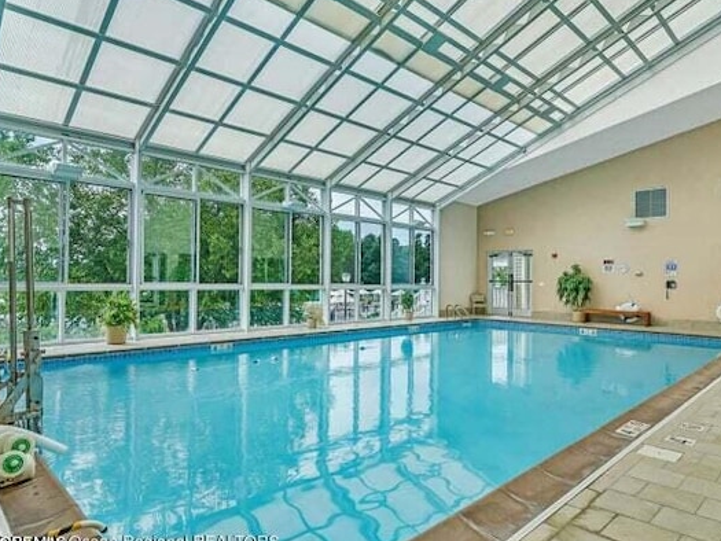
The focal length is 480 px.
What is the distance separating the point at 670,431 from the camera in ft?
11.3

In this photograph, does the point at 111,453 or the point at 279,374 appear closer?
the point at 111,453

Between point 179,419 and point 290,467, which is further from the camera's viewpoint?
point 179,419

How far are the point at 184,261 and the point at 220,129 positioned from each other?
96.7 inches

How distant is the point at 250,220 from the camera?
9.77 m

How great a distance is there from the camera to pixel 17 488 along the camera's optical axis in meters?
2.56

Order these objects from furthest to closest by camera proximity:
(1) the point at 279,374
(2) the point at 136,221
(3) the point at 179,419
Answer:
(2) the point at 136,221
(1) the point at 279,374
(3) the point at 179,419

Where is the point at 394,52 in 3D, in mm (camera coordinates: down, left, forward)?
(-3448, -545, 7701)

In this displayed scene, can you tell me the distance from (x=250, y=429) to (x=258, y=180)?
21.5 feet

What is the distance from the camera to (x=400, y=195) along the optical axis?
12.6 m

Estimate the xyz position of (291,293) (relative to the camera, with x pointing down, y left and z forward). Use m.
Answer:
(0.50, 1.51, 10.64)

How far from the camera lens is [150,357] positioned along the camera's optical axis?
781cm

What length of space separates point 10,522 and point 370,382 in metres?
4.69

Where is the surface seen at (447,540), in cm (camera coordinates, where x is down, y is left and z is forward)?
(114, -37, 203)

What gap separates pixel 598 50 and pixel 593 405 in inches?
262

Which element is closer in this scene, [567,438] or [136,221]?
[567,438]

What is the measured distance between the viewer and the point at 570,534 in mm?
2019

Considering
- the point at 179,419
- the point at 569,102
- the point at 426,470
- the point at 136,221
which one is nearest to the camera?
the point at 426,470

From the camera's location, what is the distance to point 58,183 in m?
7.68

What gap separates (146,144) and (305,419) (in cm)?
584

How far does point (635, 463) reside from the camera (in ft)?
9.29

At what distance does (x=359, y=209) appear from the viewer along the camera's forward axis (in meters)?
12.0

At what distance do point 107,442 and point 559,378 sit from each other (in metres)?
5.67
